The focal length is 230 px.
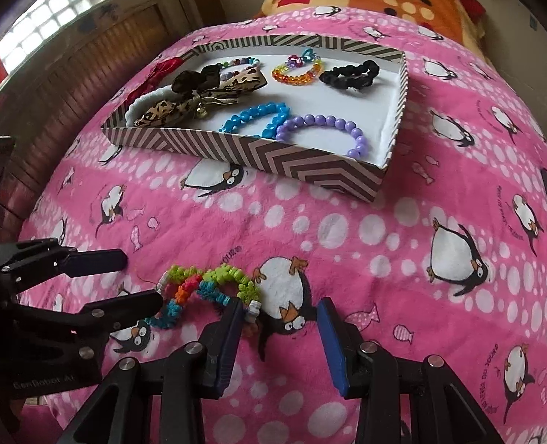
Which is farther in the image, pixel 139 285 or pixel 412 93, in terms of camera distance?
pixel 412 93

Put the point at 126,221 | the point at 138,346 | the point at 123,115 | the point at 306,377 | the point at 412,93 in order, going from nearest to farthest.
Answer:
1. the point at 306,377
2. the point at 138,346
3. the point at 126,221
4. the point at 412,93
5. the point at 123,115

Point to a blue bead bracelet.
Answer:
(254,114)

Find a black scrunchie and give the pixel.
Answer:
[350, 75]

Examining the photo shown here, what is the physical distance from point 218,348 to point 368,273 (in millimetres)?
91

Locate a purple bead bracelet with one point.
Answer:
(326, 129)

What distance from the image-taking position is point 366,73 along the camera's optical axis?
0.22 metres

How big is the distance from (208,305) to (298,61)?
29.3 centimetres

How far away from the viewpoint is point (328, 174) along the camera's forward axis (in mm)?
136

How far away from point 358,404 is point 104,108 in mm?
579

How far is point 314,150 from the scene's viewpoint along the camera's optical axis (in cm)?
12.2

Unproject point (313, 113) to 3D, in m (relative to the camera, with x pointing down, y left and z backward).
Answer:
(-0.101, -0.037, -0.193)

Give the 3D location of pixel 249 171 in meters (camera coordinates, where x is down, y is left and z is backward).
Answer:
(-0.038, 0.018, -0.172)

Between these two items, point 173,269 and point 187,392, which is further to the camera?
point 173,269

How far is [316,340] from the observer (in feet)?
0.36

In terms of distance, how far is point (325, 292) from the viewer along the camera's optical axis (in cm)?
12.1

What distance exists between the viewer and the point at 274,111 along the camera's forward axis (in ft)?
0.65

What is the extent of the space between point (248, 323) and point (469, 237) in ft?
0.52

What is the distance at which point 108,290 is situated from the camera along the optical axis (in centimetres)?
14.6

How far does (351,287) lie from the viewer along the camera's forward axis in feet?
0.39
